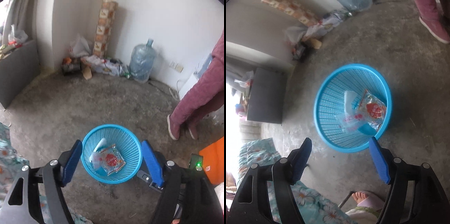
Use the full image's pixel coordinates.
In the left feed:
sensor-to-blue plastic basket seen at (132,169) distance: 41 cm
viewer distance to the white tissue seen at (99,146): 53 cm
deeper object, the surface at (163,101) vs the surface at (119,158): the surface at (163,101)
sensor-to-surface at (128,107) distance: 85 cm
